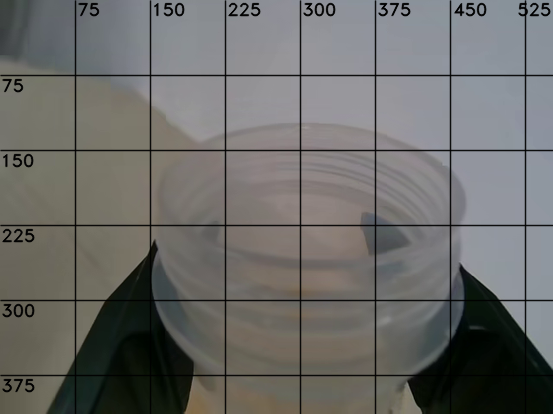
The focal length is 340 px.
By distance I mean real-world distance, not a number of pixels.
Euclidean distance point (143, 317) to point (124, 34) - 961mm
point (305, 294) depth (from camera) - 73mm
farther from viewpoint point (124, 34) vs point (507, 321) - point (124, 34)
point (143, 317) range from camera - 61mm
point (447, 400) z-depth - 71mm
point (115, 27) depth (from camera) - 842mm
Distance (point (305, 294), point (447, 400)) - 37mm
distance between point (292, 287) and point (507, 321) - 43mm
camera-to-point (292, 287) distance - 73mm
